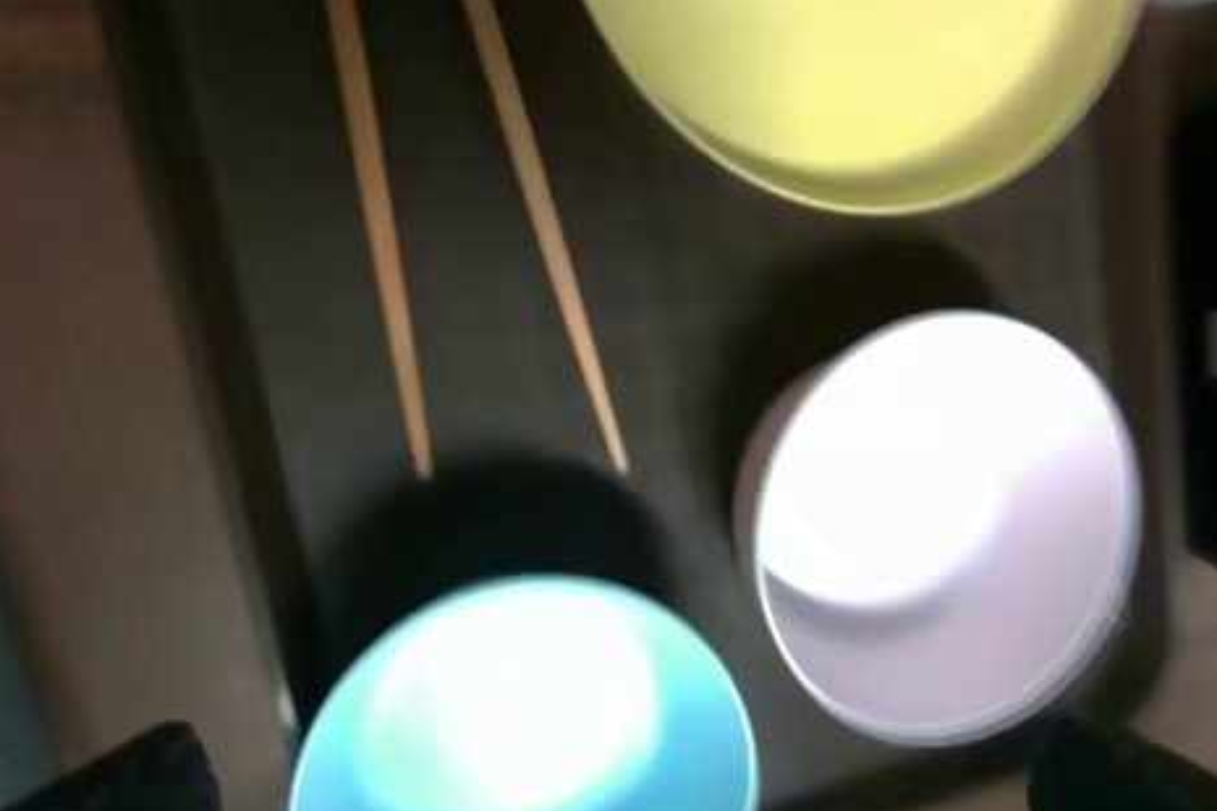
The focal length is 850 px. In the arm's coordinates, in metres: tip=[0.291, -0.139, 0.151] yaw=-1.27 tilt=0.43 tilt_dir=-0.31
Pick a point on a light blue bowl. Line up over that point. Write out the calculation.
Light blue bowl: pixel (527, 786)
Where the gripper would land: (467, 518)
Error right in the picture ≈ 0.018 m
Error up in the picture ≈ -0.084 m
Picture right, in the arm's axes = (cos(yaw), sin(yaw)) = (cos(-1.27), sin(-1.27)) = (0.296, -0.955)
Picture up, in the arm's axes = (-sin(yaw), cos(yaw)) = (0.955, 0.296)
Move = error right × picture right + error up × picture up = 0.018 × (0.296, -0.955) + (-0.084) × (0.955, 0.296) = (-0.075, -0.042) m
Target = tip + move = (0.291, -0.139) + (-0.075, -0.042) = (0.216, -0.181) m
Length of the move = √((-0.075)² + (-0.042)²) = 0.086 m
Lined up before moving (within 0.02 m)? 0.086 ≥ 0.02, so no
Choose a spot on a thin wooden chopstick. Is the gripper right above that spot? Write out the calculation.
Thin wooden chopstick: pixel (490, 32)
Where the gripper would land: (467, 518)
Error right in the picture ≈ 0.006 m
Error up in the picture ≈ 0.135 m
Picture right, in the arm's axes = (cos(yaw), sin(yaw)) = (cos(-1.27), sin(-1.27)) = (0.296, -0.955)
Picture up, in the arm's axes = (-sin(yaw), cos(yaw)) = (0.955, 0.296)
Move = error right × picture right + error up × picture up = 0.006 × (0.296, -0.955) + 0.135 × (0.955, 0.296) = (0.131, 0.034) m
Target = tip + move = (0.291, -0.139) + (0.131, 0.034) = (0.422, -0.105) m
Length of the move = √(0.131² + 0.034²) = 0.135 m
Lined up (within 0.02 m)? 0.135 ≥ 0.02, so no
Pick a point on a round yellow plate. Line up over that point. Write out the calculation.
Round yellow plate: pixel (875, 98)
Where the gripper would land: (467, 518)
Error right in the picture ≈ 0.124 m
Error up in the picture ≈ 0.128 m
Picture right, in the arm's axes = (cos(yaw), sin(yaw)) = (cos(-1.27), sin(-1.27)) = (0.296, -0.955)
Picture up, in the arm's axes = (-sin(yaw), cos(yaw)) = (0.955, 0.296)
Move = error right × picture right + error up × picture up = 0.124 × (0.296, -0.955) + 0.128 × (0.955, 0.296) = (0.159, -0.081) m
Target = tip + move = (0.291, -0.139) + (0.159, -0.081) = (0.450, -0.220) m
Length of the move = √(0.159² + (-0.081)²) = 0.178 m
Lined up before moving (within 0.02 m)? 0.178 ≥ 0.02, so no
